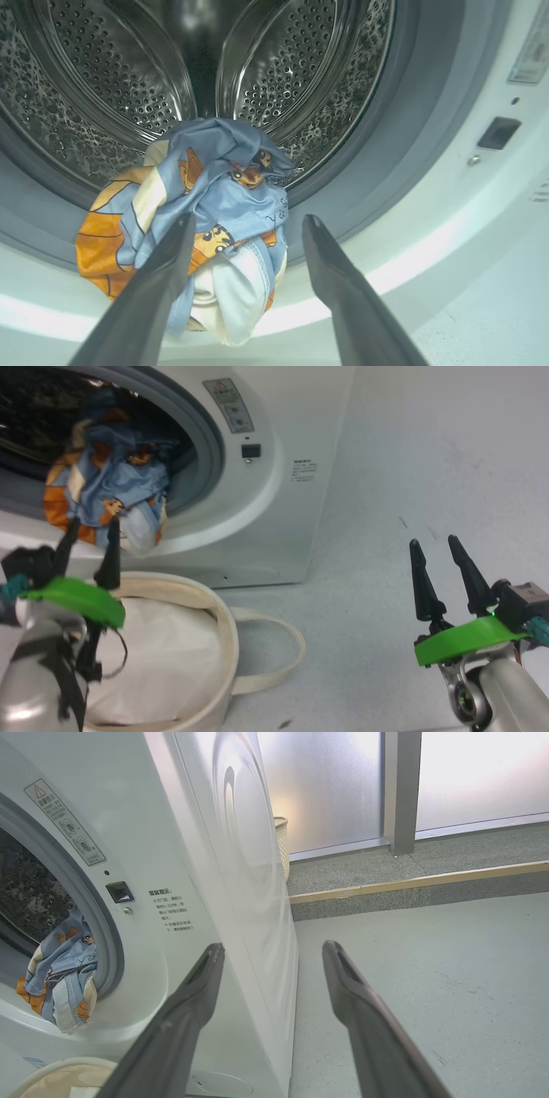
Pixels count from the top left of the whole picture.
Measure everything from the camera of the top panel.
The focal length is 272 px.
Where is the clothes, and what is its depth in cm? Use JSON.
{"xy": [213, 220], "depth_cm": 21.0}
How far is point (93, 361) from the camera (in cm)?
5.4
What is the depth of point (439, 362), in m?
0.531
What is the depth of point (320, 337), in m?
0.334
